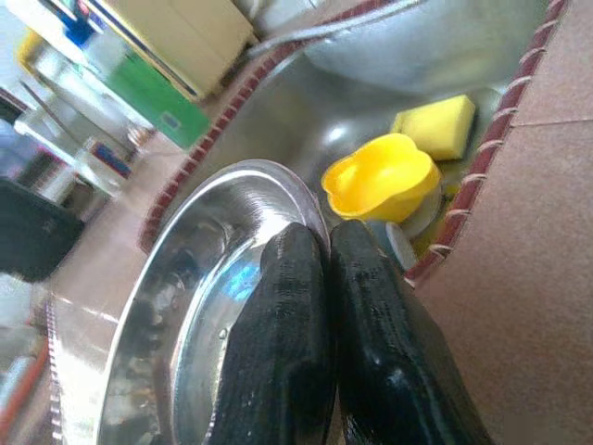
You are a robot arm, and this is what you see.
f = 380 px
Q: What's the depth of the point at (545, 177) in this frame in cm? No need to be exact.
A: 14 cm
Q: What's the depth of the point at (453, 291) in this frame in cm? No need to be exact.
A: 14 cm
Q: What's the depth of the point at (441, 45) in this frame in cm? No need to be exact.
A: 35 cm
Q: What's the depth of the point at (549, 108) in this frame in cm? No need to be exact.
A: 16 cm
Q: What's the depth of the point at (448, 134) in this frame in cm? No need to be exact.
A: 39 cm
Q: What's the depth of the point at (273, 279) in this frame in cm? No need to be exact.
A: 7 cm
